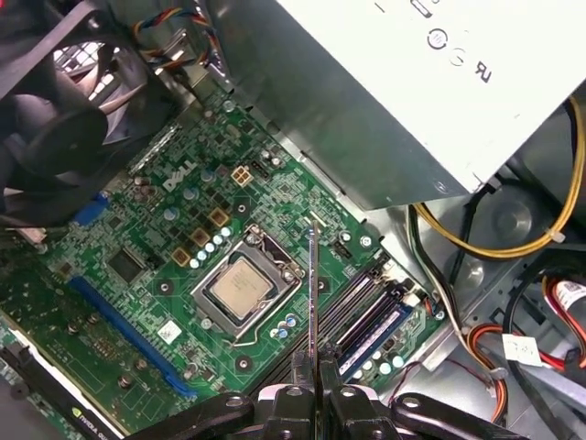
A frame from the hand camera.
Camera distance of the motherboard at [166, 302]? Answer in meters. approx. 0.249m
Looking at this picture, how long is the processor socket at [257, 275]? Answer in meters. approx. 0.067m
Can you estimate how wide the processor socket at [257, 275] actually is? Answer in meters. approx. 0.046m
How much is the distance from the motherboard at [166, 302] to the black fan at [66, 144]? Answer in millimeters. approx. 134mm
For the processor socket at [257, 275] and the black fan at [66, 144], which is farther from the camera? the processor socket
